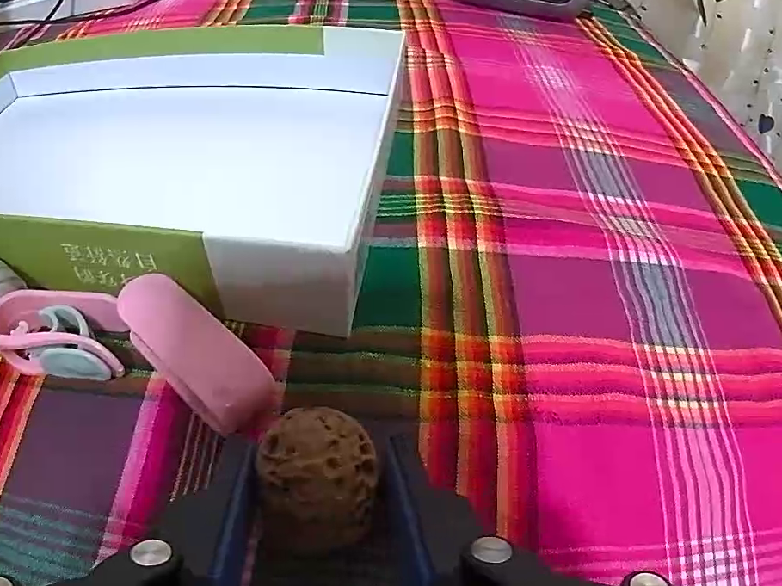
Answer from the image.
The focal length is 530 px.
### Would cropping away the right half of the photo leave the pink case at pixel column 214, row 372 in it?
yes

### Where should a text box go to avoid covering the pink case at pixel column 214, row 372, left or right?
right

